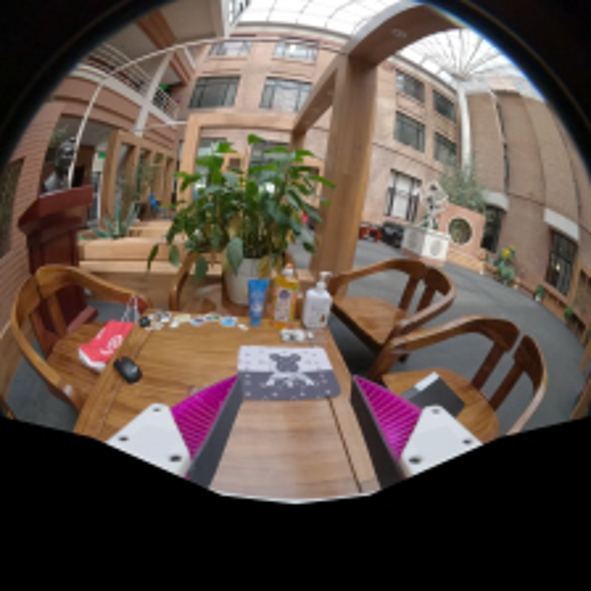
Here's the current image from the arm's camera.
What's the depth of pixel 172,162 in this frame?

Approximately 619.0 centimeters.

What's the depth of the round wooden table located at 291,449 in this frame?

Approximately 37.3 centimeters.

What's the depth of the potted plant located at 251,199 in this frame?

Approximately 114.9 centimeters.

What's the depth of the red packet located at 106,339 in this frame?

Approximately 69.9 centimeters.

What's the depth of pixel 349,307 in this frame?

Approximately 142.2 centimeters.

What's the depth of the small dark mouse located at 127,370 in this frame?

Approximately 42.9 centimeters.

